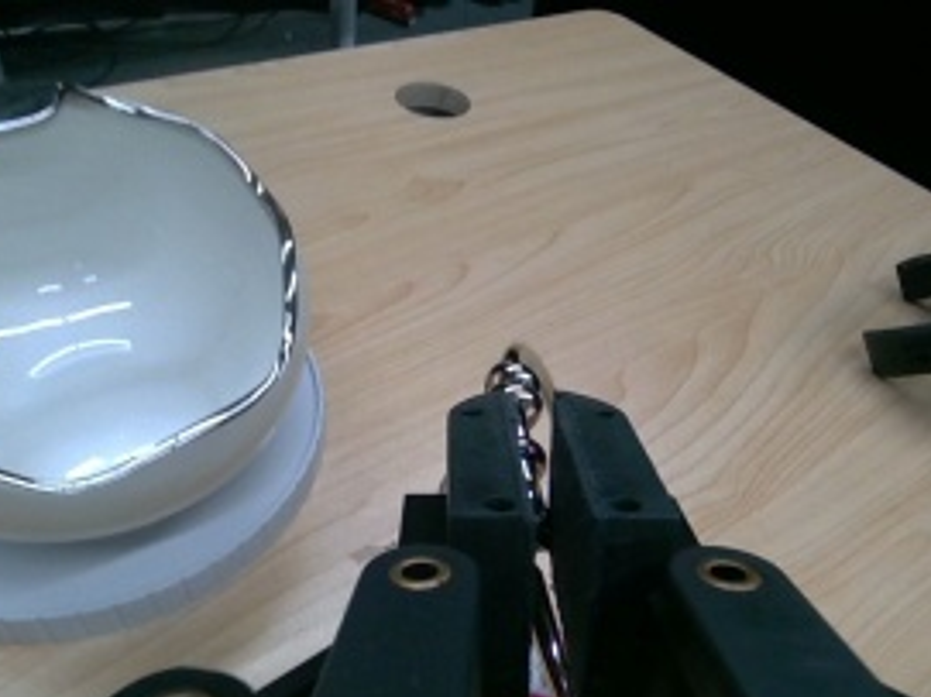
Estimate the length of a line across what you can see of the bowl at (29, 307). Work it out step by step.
Real size: about 12.4 cm
Opposite edges: (27, 87), (27, 540)
Size in the image = 540 - 87 = 453 px
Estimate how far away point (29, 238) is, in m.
0.249
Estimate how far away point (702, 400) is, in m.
0.333
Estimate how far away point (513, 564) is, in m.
0.080
